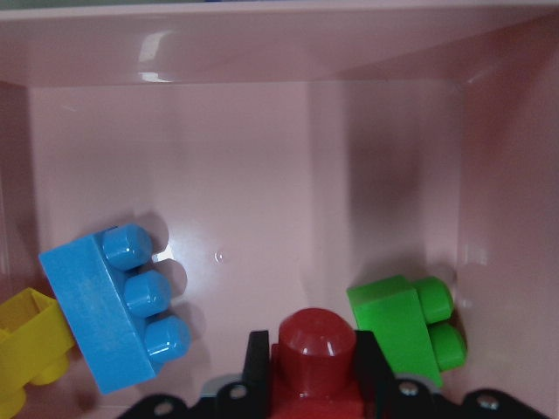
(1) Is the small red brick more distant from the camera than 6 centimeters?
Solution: yes
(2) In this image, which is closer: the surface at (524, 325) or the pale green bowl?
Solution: I can't spot any pale green bowl.
